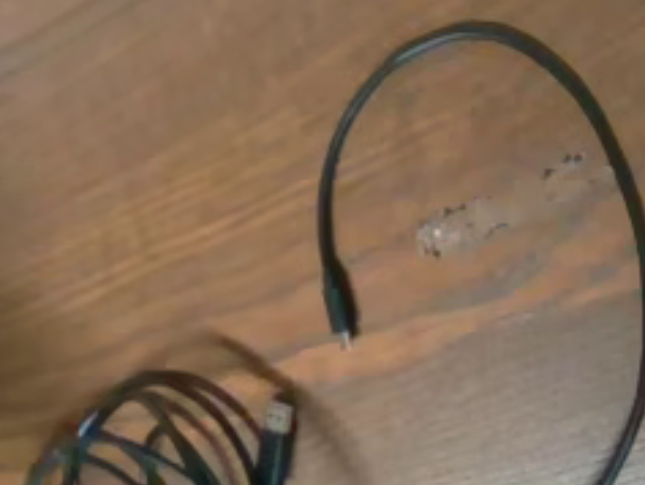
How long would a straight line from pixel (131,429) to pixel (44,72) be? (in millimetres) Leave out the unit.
178

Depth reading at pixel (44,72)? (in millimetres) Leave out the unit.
443

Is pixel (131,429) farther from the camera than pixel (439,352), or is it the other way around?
pixel (131,429)

